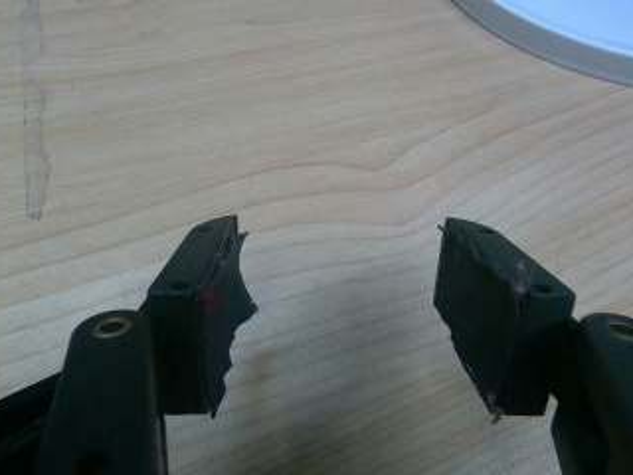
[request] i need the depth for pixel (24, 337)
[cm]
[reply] 11.7 cm
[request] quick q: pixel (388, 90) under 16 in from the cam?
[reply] Yes
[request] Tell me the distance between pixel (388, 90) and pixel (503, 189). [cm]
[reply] 6.4 cm
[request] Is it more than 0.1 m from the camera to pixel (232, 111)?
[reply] Yes
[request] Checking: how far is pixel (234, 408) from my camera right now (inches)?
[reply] 4.3 in
